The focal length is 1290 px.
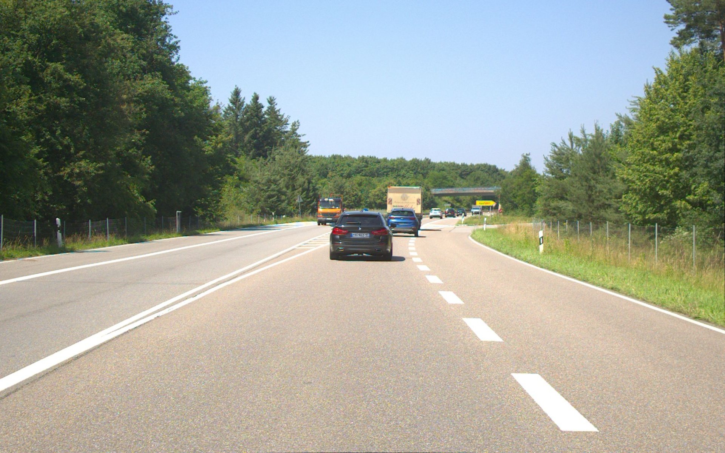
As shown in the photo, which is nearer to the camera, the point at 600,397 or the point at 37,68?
the point at 600,397

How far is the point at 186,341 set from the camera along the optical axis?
14.4 meters

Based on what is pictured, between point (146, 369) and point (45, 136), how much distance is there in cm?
5350

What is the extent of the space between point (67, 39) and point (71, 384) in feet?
185

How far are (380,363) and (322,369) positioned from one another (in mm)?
823

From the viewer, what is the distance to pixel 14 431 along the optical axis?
861 centimetres

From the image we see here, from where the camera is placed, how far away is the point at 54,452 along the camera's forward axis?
7891 millimetres

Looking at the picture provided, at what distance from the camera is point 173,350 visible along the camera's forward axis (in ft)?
44.1

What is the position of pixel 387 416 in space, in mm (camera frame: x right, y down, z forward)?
(203, 1403, 9367)

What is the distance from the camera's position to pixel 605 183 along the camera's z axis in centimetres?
7438

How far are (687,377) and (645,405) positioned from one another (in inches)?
76.0

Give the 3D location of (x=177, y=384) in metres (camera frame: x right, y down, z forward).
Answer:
(-1.54, 1.36, 10.90)

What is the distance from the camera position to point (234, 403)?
986 centimetres

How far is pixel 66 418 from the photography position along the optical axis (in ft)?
30.2

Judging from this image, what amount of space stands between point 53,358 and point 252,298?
8788 millimetres

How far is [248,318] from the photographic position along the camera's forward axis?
1744 centimetres

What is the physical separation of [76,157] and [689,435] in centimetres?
5873

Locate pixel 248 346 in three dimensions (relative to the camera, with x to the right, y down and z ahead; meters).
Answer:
(-1.21, 1.34, 13.97)

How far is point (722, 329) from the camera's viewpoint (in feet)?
56.3

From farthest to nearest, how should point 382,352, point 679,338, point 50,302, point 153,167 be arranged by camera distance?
1. point 153,167
2. point 50,302
3. point 679,338
4. point 382,352

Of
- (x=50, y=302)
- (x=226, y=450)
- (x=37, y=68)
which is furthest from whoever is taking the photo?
(x=37, y=68)

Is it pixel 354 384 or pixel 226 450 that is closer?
pixel 226 450
